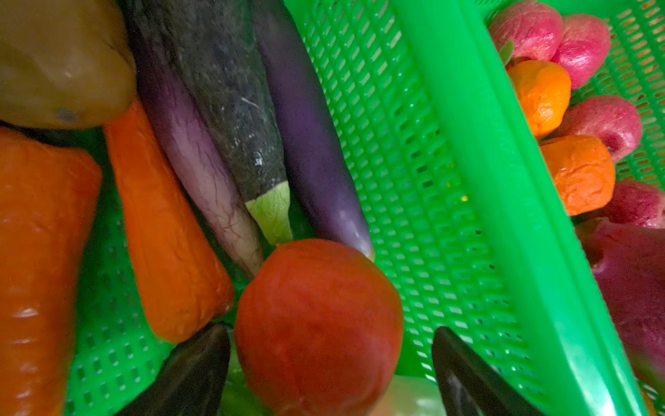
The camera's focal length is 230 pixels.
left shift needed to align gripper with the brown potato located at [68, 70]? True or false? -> true
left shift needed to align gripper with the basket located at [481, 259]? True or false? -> false
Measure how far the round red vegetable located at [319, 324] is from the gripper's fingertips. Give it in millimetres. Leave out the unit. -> 22
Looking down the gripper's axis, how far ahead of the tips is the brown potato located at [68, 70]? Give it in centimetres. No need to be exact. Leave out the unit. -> 4
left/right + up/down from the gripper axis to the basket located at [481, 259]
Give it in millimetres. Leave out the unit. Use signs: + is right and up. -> (62, 28)
